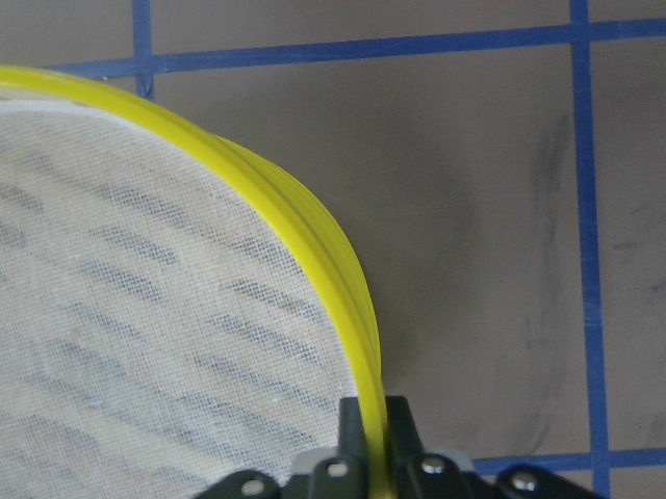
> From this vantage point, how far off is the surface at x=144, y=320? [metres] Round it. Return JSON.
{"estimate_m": 0.17}
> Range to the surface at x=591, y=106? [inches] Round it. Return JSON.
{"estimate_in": 10}
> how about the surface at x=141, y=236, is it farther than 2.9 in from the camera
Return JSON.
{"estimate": true}
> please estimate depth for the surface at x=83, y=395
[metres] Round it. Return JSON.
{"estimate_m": 0.17}
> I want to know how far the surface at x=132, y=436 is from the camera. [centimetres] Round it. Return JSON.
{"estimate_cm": 17}
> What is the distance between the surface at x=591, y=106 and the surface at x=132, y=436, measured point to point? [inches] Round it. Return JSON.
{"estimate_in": 11}
